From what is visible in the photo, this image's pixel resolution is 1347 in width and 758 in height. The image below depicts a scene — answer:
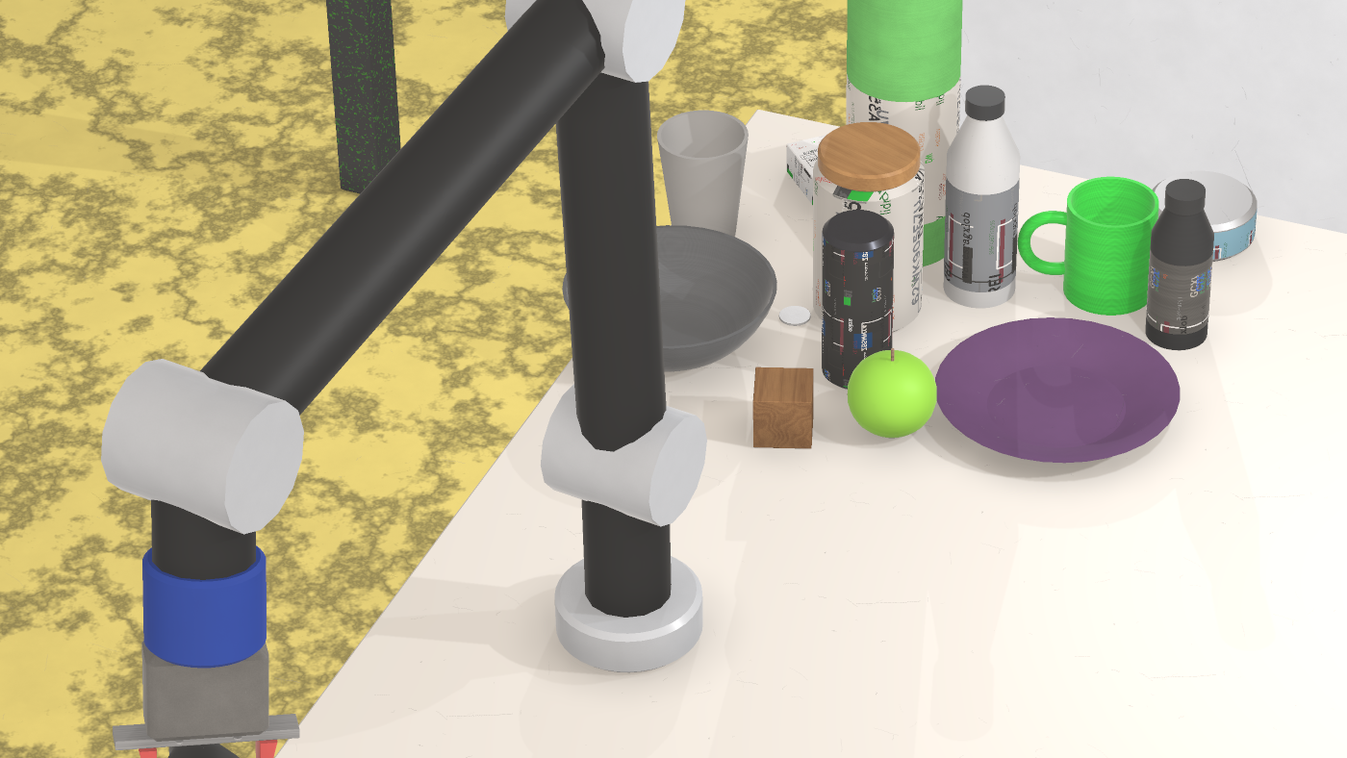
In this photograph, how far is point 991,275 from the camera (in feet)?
10.592

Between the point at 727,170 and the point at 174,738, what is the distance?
0.970 metres

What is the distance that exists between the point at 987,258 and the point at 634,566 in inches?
19.35

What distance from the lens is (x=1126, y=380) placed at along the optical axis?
10.346 feet

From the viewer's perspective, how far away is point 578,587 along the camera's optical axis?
2.923m

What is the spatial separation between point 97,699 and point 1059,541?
54.87 inches

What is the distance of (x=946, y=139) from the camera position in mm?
3236

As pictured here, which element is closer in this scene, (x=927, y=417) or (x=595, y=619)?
(x=595, y=619)

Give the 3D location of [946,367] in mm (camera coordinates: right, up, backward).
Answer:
(205, 8, -3151)

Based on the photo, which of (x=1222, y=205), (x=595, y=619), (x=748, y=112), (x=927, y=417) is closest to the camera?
(x=595, y=619)

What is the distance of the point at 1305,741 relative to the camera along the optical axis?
283.2 centimetres

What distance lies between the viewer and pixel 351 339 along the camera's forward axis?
2429mm

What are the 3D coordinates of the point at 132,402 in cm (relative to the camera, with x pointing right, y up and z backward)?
(-30.5, -1.3, -236.1)

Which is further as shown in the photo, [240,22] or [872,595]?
[240,22]

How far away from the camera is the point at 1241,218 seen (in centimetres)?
327.8

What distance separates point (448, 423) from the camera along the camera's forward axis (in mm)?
4459

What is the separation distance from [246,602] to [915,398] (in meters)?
0.809
